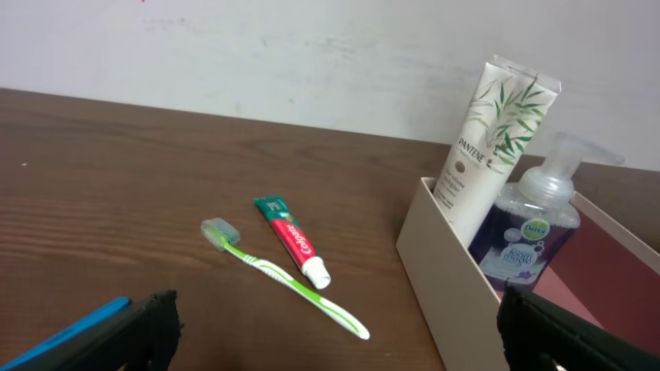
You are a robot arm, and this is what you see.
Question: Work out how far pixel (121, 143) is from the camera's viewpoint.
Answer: approx. 17.8 inches

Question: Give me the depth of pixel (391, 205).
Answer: approx. 17.5 inches

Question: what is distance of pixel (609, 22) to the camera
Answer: approx. 21.8 inches

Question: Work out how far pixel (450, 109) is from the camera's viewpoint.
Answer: approx. 24.3 inches

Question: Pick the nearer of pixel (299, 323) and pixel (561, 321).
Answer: pixel (561, 321)

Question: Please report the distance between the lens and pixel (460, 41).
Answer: approx. 21.7 inches

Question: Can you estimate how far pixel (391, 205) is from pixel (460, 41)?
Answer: approx. 12.4 inches

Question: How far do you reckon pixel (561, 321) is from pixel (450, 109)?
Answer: approx. 23.5 inches

